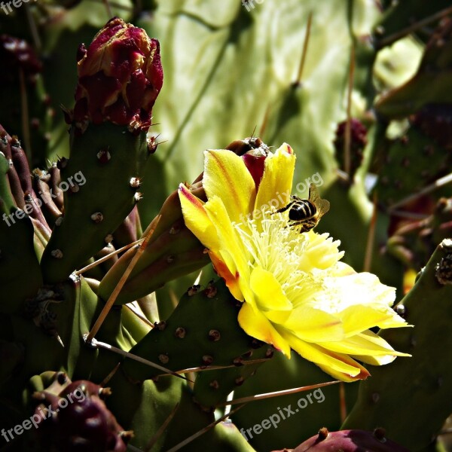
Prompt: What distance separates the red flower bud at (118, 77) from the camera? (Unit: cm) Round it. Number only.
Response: 26

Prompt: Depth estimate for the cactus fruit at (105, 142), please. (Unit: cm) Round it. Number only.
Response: 27

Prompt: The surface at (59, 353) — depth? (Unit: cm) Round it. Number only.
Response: 28

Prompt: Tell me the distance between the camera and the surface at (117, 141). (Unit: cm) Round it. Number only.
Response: 27

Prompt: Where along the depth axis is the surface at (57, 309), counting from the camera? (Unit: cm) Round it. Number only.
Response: 28

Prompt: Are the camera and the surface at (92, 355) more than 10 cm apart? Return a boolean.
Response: true

